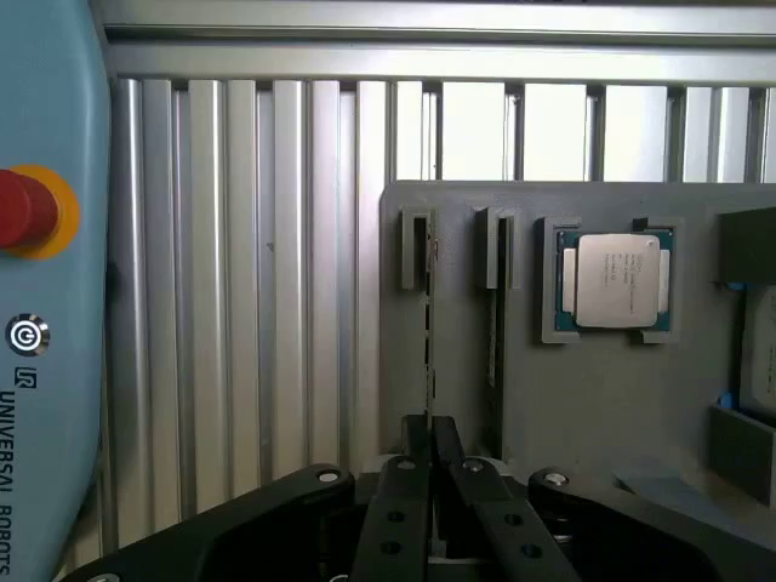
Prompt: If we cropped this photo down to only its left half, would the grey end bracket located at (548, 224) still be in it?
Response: No

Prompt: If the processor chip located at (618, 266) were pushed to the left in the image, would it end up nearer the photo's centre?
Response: Yes

